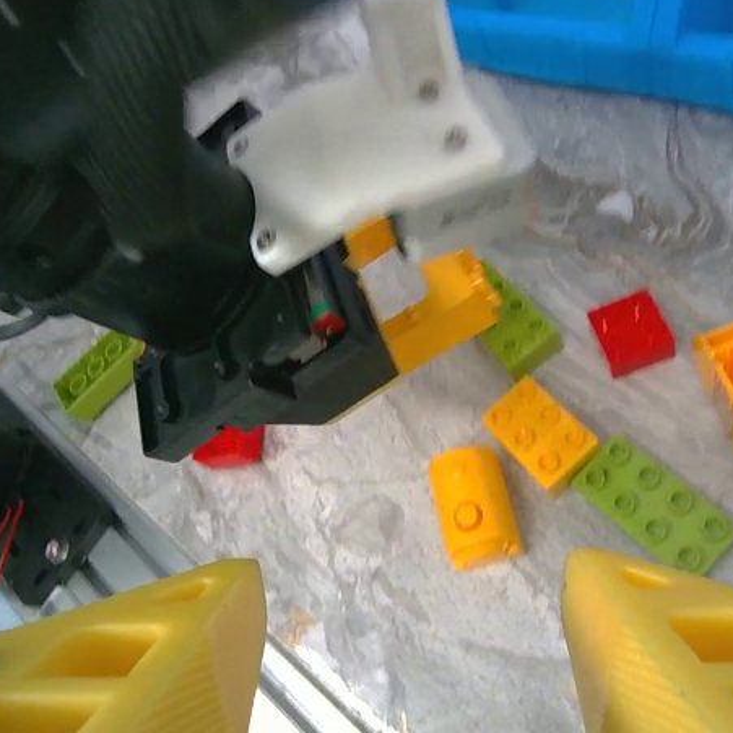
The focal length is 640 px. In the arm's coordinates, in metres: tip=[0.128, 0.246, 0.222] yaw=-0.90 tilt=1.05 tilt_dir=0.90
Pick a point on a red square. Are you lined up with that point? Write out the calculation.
Red square: at (631, 332)
Where the gripper would land if it went straight down: (599, 680)
Offset right in the image ≈ 0.043 m
Offset up in the image ≈ 0.142 m
Image right, in the arm's axes = (cos(yaw), sin(yaw)) = (cos(-0.90), sin(-0.90)) = (0.622, -0.783)
Image up, in the arm's axes = (-sin(yaw), cos(yaw)) = (0.783, 0.622)
Move = offset right × image right + offset up × image up = 0.043 × (0.622, -0.783) + 0.142 × (0.783, 0.622) = (0.138, 0.055) m
New position = tip + move = (0.128, 0.246) + (0.138, 0.055) = (0.266, 0.301) m
Distance to move = √(0.138² + 0.055²) = 0.149 m
Lined up (within 0.02 m)? 0.149 ≥ 0.02, so no
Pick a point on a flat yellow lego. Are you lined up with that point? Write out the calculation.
Flat yellow lego: at (542, 431)
Where the gripper would land if it went straight down: (599, 680)
Offset right in the image ≈ -0.005 m
Offset up in the image ≈ 0.101 m
Image right, in the arm's axes = (cos(yaw), sin(yaw)) = (cos(-0.90), sin(-0.90)) = (0.622, -0.783)
Image up, in the arm's axes = (-sin(yaw), cos(yaw)) = (0.783, 0.622)
Move = offset right × image right + offset up × image up = -0.005 × (0.622, -0.783) + 0.101 × (0.783, 0.622) = (0.076, 0.067) m
New position = tip + move = (0.128, 0.246) + (0.076, 0.067) = (0.204, 0.313) m
Distance to move = √(0.076² + 0.067²) = 0.101 m
Lined up (within 0.02 m)? 0.101 ≥ 0.02, so no
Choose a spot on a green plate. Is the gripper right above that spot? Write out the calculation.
Green plate: at (659, 504)
Where the gripper would land if it went straight down: (599, 680)
Offset right in the image ≈ 0.037 m
Offset up in the image ≈ 0.065 m
Image right, in the arm's axes = (cos(yaw), sin(yaw)) = (cos(-0.90), sin(-0.90)) = (0.622, -0.783)
Image up, in the arm's axes = (-sin(yaw), cos(yaw)) = (0.783, 0.622)
Move = offset right × image right + offset up × image up = 0.037 × (0.622, -0.783) + 0.065 × (0.783, 0.622) = (0.074, 0.011) m
New position = tip + move = (0.128, 0.246) + (0.074, 0.011) = (0.202, 0.257) m
Distance to move = √(0.074² + 0.011²) = 0.075 m
Lined up (within 0.02 m)? 0.075 ≥ 0.02, so no
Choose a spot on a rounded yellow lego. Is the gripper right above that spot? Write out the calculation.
Rounded yellow lego: at (472, 507)
Where the gripper would land if it went straight down: (599, 680)
Offset right in the image ≈ -0.038 m
Offset up in the image ≈ 0.067 m
Image right, in the arm's axes = (cos(yaw), sin(yaw)) = (cos(-0.90), sin(-0.90)) = (0.622, -0.783)
Image up, in the arm's axes = (-sin(yaw), cos(yaw)) = (0.783, 0.622)
Move = offset right × image right + offset up × image up = -0.038 × (0.622, -0.783) + 0.067 × (0.783, 0.622) = (0.029, 0.071) m
New position = tip + move = (0.128, 0.246) + (0.029, 0.071) = (0.157, 0.317) m
Distance to move = √(0.029² + 0.071²) = 0.077 m
Lined up (within 0.02 m)? 0.077 ≥ 0.02, so no
